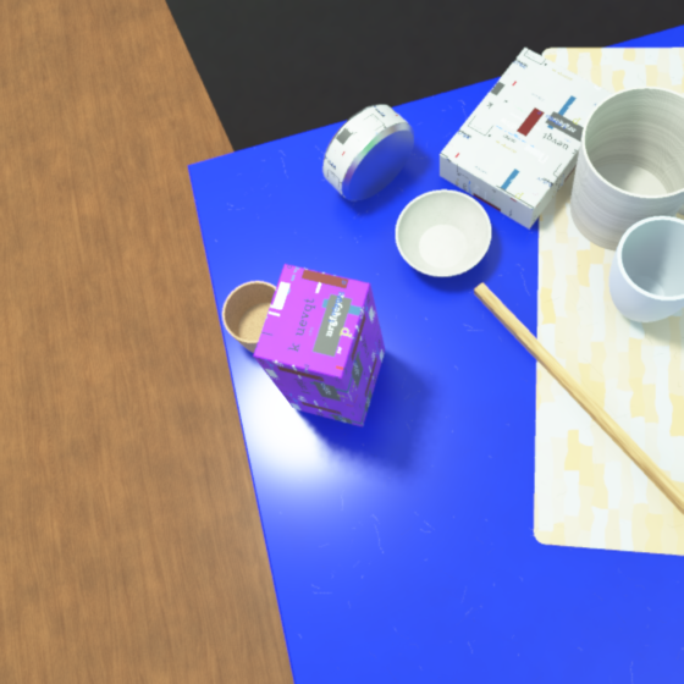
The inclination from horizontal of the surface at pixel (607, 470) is 0 degrees.
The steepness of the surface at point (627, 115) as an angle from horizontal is 87 degrees.
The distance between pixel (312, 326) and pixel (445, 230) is 23 centimetres.
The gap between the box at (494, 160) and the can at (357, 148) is 3 centimetres.
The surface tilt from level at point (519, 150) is 0 degrees.
